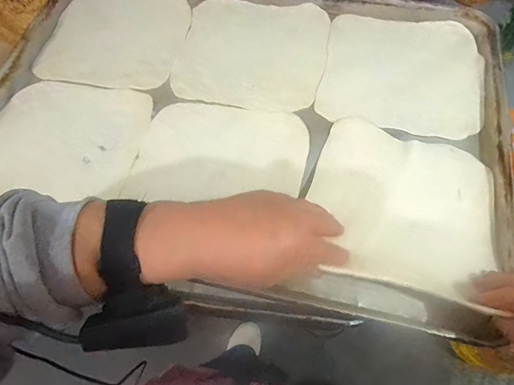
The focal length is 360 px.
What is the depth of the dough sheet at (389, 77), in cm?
44.6
